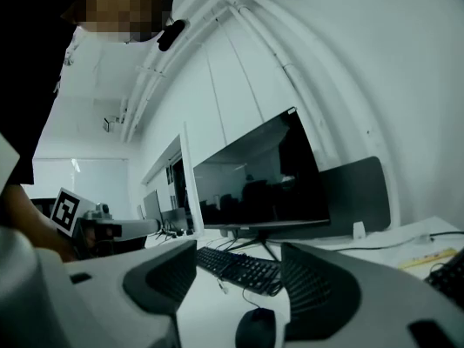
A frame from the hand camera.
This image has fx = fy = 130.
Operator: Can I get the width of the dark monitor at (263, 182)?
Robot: roughly 13.9 inches
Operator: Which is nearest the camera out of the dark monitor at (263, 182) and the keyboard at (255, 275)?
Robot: the keyboard
